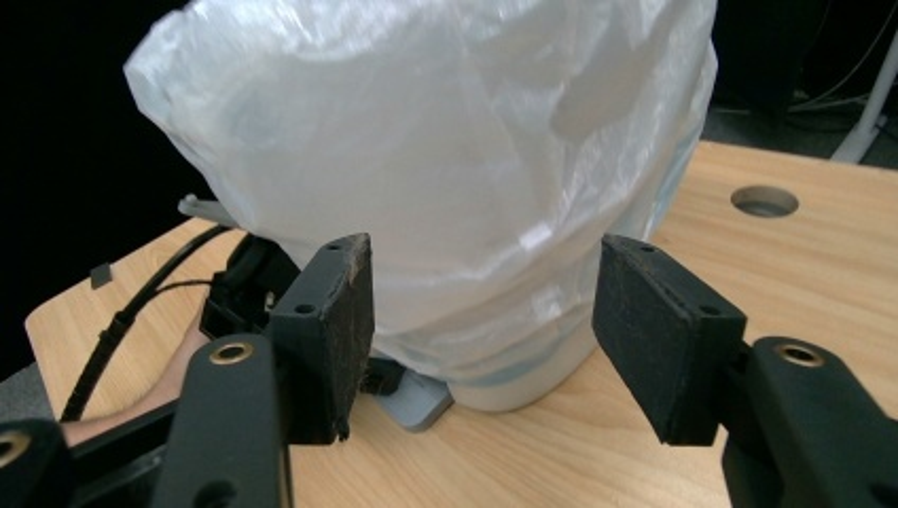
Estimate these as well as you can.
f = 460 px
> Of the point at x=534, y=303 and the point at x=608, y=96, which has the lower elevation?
the point at x=534, y=303
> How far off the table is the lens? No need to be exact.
27cm
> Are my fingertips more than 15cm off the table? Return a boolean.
true
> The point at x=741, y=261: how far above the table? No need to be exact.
0cm
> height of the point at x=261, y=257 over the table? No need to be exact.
12cm
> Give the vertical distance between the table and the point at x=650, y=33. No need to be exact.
21cm
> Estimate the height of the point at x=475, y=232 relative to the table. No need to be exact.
17cm
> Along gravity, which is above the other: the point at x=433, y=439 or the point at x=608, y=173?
the point at x=608, y=173
